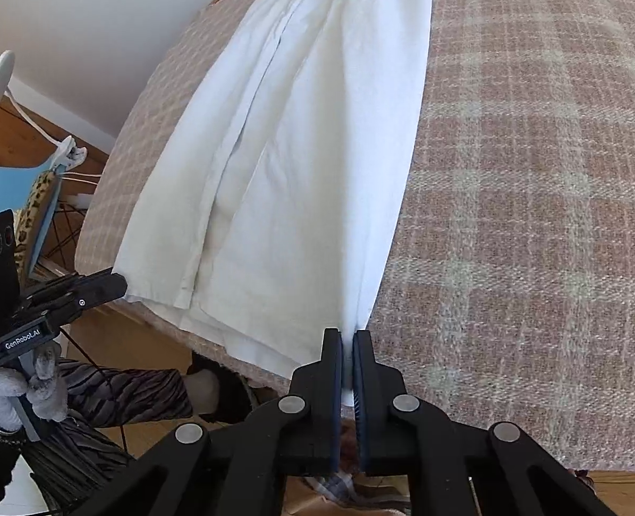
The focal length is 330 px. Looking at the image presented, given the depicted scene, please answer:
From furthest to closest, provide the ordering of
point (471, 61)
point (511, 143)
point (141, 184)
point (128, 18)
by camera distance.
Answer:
1. point (128, 18)
2. point (141, 184)
3. point (471, 61)
4. point (511, 143)

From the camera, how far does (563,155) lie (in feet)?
0.330

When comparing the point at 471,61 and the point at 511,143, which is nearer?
the point at 511,143

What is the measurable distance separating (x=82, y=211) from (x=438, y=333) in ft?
3.294

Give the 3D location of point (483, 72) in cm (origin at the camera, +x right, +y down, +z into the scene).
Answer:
(8.3, -9.5, 13.2)

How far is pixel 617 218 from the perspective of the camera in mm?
83

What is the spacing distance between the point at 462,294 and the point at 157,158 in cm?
32.4

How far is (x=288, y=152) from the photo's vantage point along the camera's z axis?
0.169 meters

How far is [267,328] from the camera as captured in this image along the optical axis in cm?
14.8

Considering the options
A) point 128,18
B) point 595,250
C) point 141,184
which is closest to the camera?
point 595,250

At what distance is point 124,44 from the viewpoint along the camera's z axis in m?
0.743

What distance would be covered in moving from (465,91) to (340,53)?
80 mm

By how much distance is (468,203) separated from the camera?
0.120m

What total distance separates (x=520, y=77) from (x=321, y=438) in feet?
0.562

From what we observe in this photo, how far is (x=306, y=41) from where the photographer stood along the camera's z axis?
0.710ft

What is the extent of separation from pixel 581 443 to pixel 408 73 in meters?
0.187

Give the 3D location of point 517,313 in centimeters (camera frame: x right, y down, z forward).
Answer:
(7.0, 2.0, 9.9)

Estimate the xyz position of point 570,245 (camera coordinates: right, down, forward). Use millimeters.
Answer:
(91, -4, 93)

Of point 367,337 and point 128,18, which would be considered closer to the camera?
point 367,337

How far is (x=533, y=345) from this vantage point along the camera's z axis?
0.092m

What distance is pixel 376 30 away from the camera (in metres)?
0.164

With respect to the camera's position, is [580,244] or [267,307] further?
[267,307]

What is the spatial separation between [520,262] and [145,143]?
41.7cm
